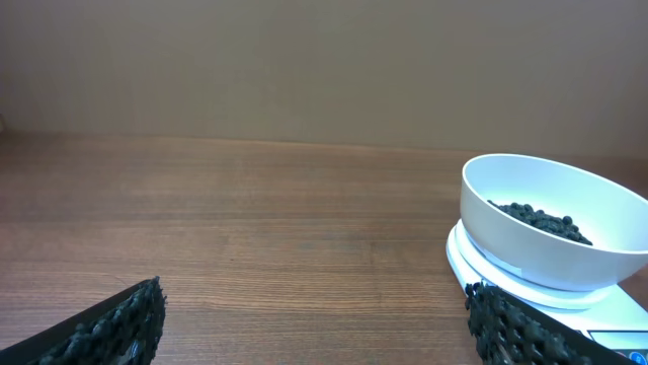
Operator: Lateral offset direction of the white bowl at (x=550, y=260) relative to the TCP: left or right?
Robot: right
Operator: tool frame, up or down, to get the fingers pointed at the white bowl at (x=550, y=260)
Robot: down
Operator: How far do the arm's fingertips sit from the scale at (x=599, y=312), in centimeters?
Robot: 31.2
